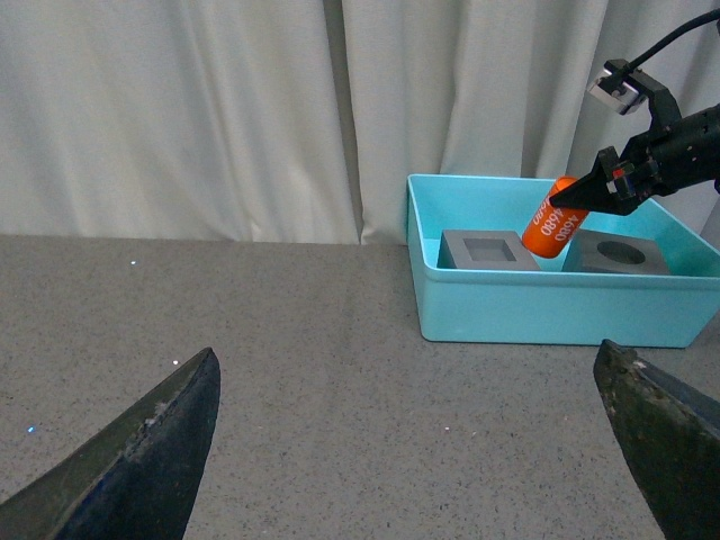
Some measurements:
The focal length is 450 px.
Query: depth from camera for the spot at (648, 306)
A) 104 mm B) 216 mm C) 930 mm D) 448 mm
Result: D)
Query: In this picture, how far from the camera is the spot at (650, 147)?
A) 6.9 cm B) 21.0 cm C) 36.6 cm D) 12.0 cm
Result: C)
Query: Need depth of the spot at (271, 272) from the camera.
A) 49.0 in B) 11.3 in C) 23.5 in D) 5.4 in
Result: C)
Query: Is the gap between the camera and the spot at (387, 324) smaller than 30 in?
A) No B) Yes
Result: B)
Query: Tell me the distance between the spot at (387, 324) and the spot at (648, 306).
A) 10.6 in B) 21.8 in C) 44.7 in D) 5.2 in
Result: A)
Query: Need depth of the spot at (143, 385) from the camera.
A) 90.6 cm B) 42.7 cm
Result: B)
